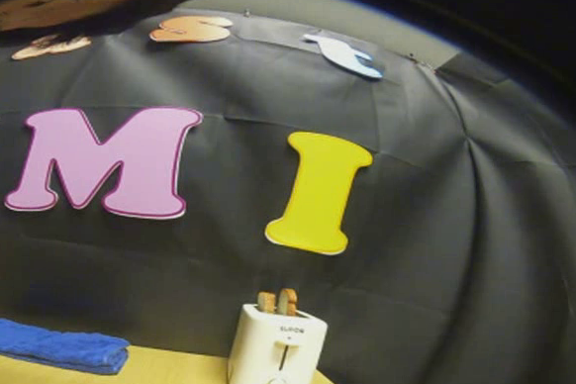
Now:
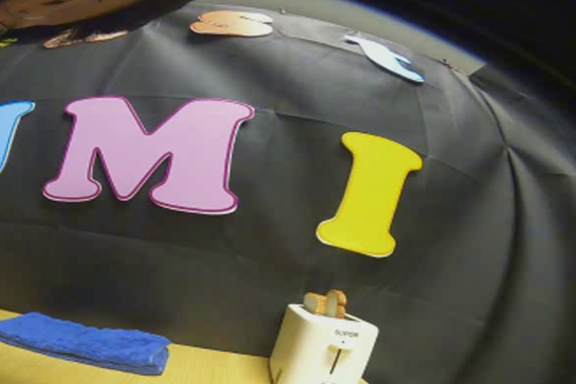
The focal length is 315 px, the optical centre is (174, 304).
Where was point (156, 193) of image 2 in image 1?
[109, 200]
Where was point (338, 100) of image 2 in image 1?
[288, 101]
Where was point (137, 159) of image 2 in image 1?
[90, 169]
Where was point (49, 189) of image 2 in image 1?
[11, 200]
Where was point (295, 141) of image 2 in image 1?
[242, 143]
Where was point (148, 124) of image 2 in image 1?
[101, 134]
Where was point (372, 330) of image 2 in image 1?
[321, 325]
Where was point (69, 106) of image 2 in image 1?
[29, 119]
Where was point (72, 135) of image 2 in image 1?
[31, 146]
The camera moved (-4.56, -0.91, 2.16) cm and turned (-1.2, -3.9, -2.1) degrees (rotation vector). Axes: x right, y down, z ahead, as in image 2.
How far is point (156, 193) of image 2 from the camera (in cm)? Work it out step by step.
Same point in image 1: (109, 200)
Lens distortion: too large to triangulate
Depth ≈ 56.8 cm
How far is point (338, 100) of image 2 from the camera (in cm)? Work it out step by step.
Same point in image 1: (288, 101)
Lens distortion: too large to triangulate
Depth ≈ 46.6 cm
